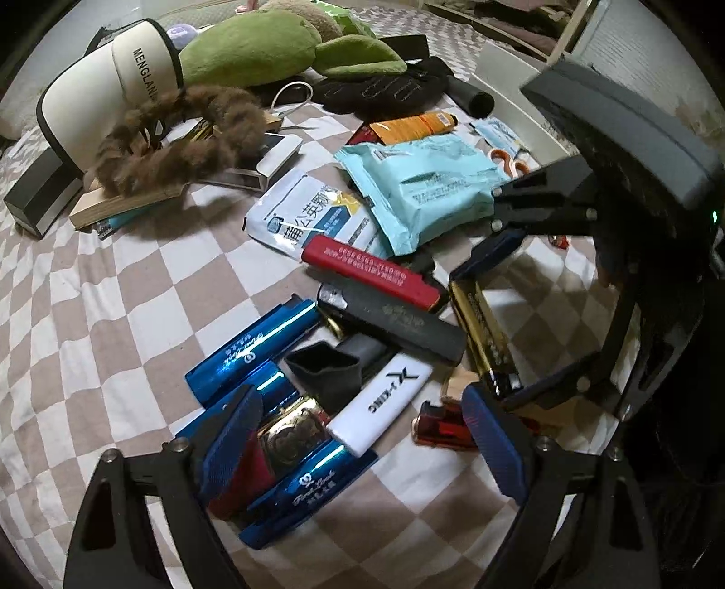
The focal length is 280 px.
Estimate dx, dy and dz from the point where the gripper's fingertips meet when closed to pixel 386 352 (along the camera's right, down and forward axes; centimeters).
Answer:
(1.4, -1.3, 1.1)

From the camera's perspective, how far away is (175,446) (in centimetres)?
6.5

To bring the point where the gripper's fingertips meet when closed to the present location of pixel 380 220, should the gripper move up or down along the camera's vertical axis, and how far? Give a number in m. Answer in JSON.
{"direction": "up", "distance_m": 0.092}

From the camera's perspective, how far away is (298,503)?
103 millimetres

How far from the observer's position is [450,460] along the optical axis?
0.418ft

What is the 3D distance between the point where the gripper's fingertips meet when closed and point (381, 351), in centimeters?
2.0

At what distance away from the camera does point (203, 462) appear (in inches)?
2.43

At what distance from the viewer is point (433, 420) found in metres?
0.130

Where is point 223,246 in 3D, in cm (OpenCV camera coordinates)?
(-9.0, -4.2, 16.4)

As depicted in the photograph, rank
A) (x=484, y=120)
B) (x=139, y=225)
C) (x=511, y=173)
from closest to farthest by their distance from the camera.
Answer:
(x=139, y=225)
(x=511, y=173)
(x=484, y=120)

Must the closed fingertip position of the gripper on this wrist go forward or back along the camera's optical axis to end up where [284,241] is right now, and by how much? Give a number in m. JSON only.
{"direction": "forward", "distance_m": 0.037}

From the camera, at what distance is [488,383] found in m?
0.135

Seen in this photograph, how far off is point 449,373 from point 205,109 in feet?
0.942

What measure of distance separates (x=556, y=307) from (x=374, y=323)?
6.11 inches

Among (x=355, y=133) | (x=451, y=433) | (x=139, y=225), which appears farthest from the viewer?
(x=355, y=133)

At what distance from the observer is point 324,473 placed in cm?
11.1

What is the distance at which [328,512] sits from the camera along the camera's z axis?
4.22 inches

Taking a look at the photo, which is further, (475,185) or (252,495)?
(475,185)

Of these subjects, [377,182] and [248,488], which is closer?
[248,488]

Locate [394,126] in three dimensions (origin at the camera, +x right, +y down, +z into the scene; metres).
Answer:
(0.033, -0.178, 0.226)

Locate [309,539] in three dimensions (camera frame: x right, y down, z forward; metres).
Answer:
(-0.024, 0.109, 0.098)

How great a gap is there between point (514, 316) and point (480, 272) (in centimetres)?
4.2

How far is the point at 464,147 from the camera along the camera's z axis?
207mm

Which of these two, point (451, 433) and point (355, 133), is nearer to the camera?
point (451, 433)

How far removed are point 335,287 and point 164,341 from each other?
105 millimetres

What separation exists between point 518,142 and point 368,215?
0.263 m

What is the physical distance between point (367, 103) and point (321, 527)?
33.8 cm
